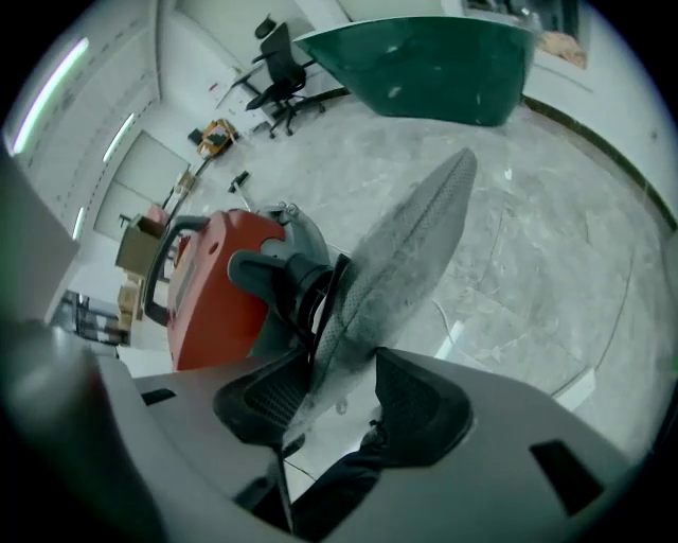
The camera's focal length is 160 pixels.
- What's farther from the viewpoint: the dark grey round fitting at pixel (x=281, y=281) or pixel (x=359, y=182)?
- pixel (x=359, y=182)
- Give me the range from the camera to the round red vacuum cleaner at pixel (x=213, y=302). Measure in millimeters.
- about 106 millimeters
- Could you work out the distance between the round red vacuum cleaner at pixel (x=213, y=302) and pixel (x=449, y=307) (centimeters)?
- about 49.5 centimeters
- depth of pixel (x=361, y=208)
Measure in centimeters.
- about 60.3 centimeters
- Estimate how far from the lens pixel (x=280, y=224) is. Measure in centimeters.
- about 19.8 centimeters
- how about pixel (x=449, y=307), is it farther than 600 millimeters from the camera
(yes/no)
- no
